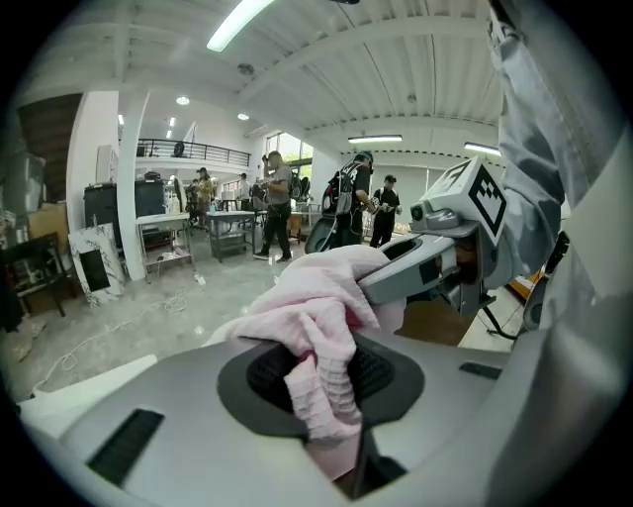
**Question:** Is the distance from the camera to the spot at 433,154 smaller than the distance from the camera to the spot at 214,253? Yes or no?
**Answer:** no

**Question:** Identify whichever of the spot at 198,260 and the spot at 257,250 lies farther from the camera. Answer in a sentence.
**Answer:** When the spot at 198,260 and the spot at 257,250 are compared by camera distance, the farther is the spot at 257,250.

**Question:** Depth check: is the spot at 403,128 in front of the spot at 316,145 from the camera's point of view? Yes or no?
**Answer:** yes

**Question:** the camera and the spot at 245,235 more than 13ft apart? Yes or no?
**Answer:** no

